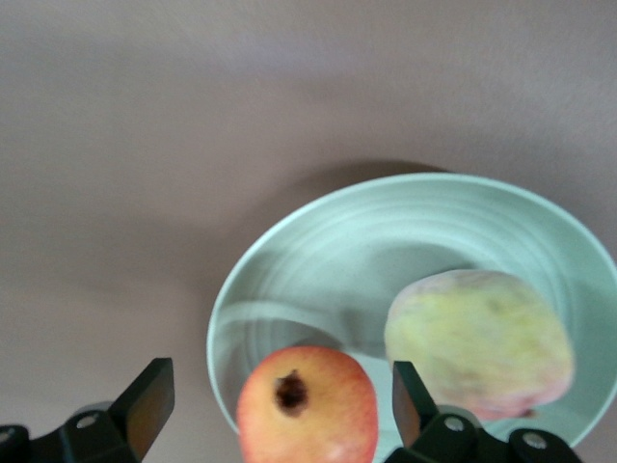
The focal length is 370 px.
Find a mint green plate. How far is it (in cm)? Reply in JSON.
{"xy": [319, 259], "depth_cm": 20.1}
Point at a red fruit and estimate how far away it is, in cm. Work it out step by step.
Location: (307, 404)
Edge pixels: (237, 404), (376, 404)
Apparent size = 376 - 237 = 139 px
True size ~ 6.5 cm
Depth = focal length * true size / apparent size = 370 * 6.5 / 139 = 17.3 cm
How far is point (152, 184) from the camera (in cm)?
19.6
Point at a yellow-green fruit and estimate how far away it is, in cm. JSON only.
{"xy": [479, 340], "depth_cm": 15.5}
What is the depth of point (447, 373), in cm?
15.9
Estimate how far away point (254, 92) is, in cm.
17.8
